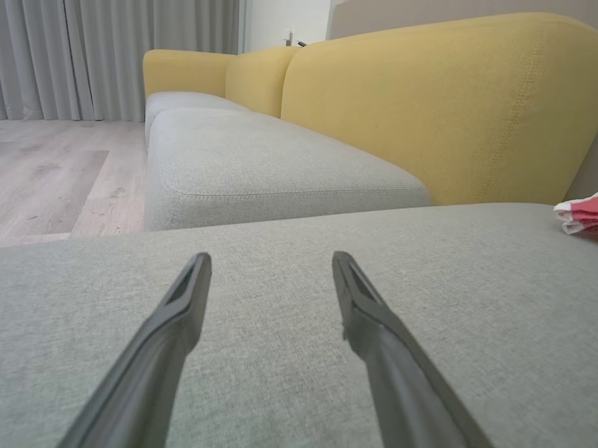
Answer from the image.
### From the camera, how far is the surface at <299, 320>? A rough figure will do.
About 157 mm

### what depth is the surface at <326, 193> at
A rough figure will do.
About 542 mm

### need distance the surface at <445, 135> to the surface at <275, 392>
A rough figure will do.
About 702 mm

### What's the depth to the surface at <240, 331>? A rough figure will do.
About 145 mm

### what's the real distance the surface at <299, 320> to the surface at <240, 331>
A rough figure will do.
About 31 mm

